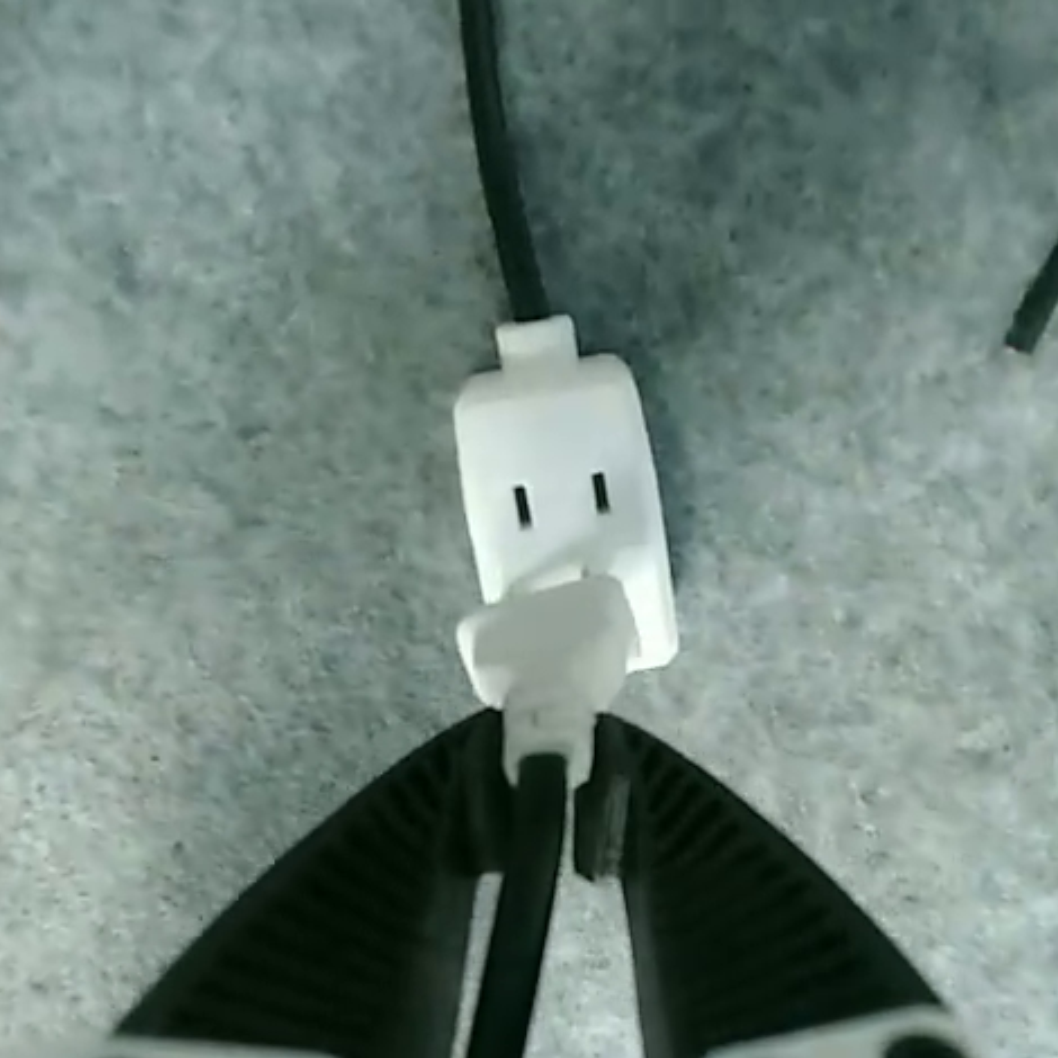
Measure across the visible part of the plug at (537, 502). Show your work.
Actual size ≈ 2.8 cm
Edges: (467, 513), (656, 485)
Apparent size = √((656 - 467)² + (513 - 485)²) = 191 px
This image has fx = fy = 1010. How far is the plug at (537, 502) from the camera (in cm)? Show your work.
Depth = focal length × actual size / apparent size = 1010 × 2.8 / 191 = 14.8 cm
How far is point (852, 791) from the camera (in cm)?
19.0
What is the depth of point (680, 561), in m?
0.17
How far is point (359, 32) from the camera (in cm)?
14.4
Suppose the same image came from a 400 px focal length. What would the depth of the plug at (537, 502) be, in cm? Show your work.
Depth = focal length × actual size / apparent size = 400 × 2.8 / 191 = 5.9 cm
